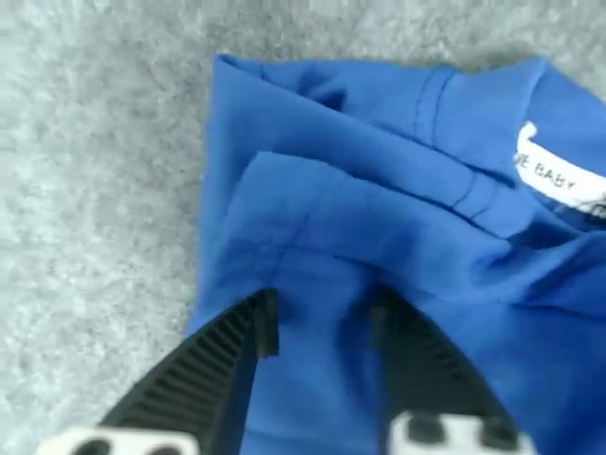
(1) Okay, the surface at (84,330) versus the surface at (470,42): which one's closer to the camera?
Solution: The surface at (470,42).
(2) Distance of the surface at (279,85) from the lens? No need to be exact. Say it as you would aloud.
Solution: Twelve centimetres.
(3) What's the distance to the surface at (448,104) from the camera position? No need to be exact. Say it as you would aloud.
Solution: Eleven centimetres.
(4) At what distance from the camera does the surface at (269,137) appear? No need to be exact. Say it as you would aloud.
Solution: Twelve centimetres.
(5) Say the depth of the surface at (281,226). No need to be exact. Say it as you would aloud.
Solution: Twelve centimetres.
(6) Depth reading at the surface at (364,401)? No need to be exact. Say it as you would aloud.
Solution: Thirteen centimetres.
